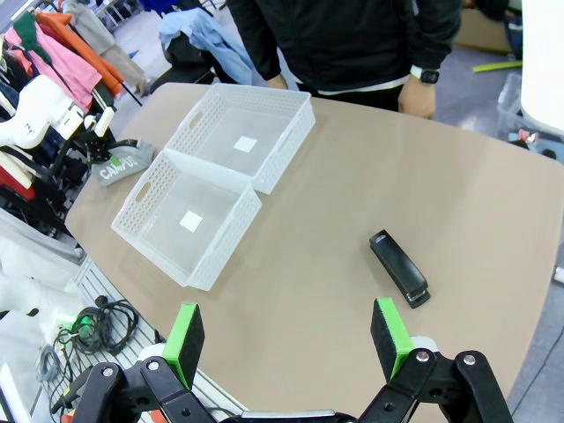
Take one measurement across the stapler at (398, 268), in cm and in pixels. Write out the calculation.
True size ≈ 3.4 cm
Edge pixels: (389, 275), (411, 260)
Size in the image = √((411 - 389)² + (275 - 260)²) = 27 px
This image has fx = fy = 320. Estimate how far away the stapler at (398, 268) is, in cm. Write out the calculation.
Distance from the camera = focal length · true size / size in the image = 320 · 3.4 / 27 = 40.3 cm
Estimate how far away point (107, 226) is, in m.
0.77
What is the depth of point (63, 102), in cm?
62.6
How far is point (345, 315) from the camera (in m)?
0.46
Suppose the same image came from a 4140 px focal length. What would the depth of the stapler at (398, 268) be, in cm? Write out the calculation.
Distance from the camera = focal length · true size / size in the image = 4140 · 3.4 / 27 = 521.3 cm
